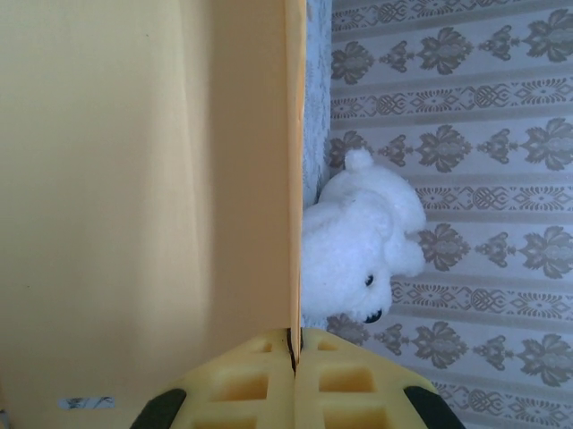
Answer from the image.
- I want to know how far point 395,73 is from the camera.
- I'd estimate 20.6 in.
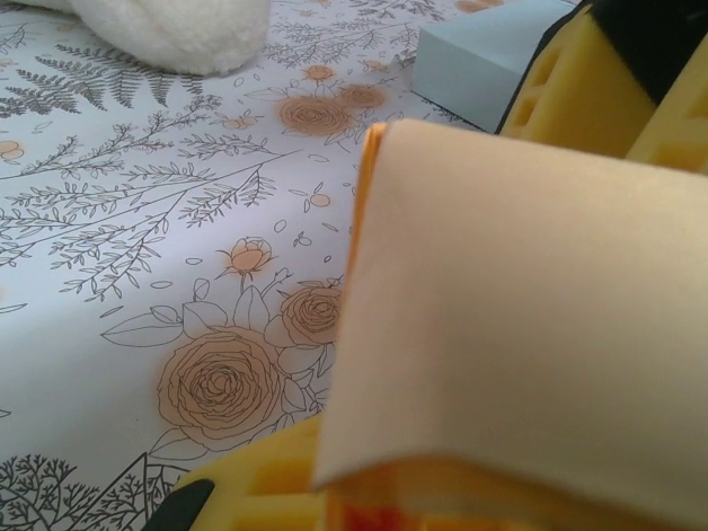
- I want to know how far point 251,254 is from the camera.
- I'd estimate 7.1 in.
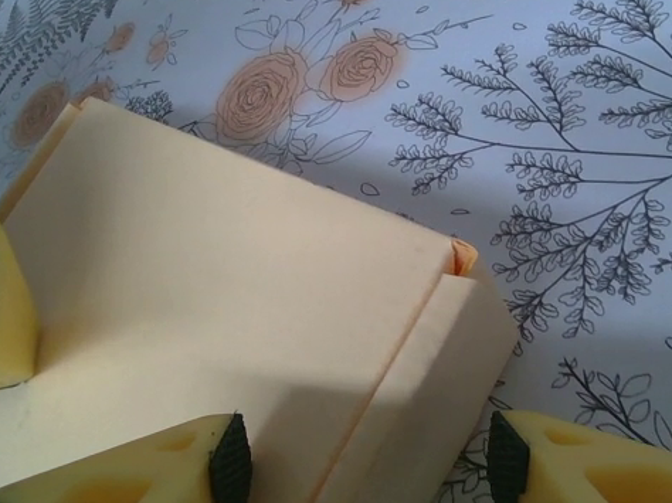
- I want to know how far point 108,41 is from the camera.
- I'd estimate 11.0 in.
